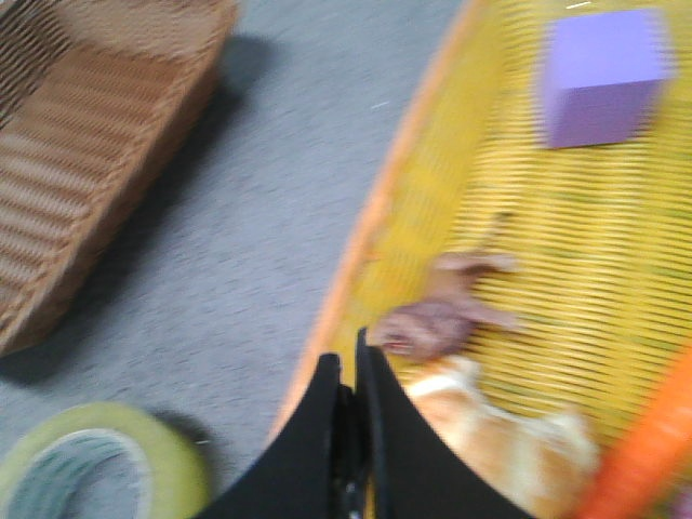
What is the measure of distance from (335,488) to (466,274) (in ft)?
0.88

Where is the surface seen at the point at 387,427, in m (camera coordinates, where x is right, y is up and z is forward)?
(0.007, -0.028, 0.082)

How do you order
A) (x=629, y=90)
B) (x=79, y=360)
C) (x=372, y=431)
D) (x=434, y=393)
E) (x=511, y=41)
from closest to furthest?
1. (x=372, y=431)
2. (x=434, y=393)
3. (x=629, y=90)
4. (x=79, y=360)
5. (x=511, y=41)

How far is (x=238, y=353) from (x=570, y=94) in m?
0.27

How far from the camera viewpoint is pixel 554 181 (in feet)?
1.24

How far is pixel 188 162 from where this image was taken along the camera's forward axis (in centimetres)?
45.3

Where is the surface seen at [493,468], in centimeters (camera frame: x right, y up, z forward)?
(6.9, -10.1, 24.4)

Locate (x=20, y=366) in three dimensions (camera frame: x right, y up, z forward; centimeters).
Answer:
(-22.6, -8.3, 37.6)

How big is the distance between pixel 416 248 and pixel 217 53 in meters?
0.22

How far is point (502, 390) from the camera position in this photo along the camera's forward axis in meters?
0.31

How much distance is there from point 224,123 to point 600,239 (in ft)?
1.04

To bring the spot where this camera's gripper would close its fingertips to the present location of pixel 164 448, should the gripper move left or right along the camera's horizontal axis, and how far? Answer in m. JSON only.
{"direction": "left", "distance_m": 0.097}

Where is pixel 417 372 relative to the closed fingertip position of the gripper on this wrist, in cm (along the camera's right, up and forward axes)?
(3.8, -3.7, 17.6)

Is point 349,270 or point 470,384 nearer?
point 470,384

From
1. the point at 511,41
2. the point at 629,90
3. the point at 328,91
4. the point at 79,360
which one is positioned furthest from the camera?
the point at 328,91

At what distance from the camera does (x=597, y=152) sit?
380 millimetres

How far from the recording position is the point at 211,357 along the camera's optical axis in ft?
1.18

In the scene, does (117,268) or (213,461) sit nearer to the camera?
(213,461)

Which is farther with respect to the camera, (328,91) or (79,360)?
(328,91)

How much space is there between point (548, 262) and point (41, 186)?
401 millimetres

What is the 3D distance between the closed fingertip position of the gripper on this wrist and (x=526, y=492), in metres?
0.17

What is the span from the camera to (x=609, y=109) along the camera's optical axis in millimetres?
344

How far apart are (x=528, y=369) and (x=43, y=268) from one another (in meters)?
0.30

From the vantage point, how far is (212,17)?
0.45m

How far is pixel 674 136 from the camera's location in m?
0.38

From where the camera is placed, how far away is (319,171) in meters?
0.43

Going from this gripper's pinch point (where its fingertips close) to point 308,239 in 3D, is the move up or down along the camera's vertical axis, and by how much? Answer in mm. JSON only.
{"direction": "up", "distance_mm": 37}
